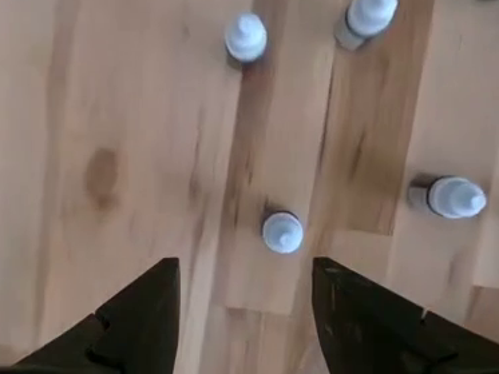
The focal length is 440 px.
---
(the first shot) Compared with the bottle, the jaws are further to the left in the image.
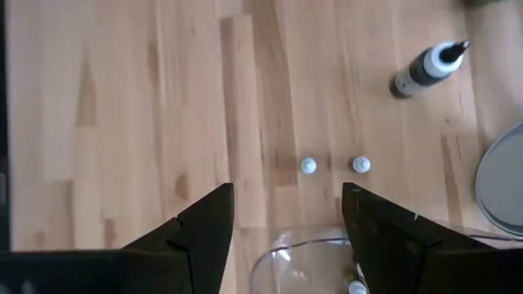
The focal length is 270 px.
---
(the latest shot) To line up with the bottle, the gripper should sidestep right.
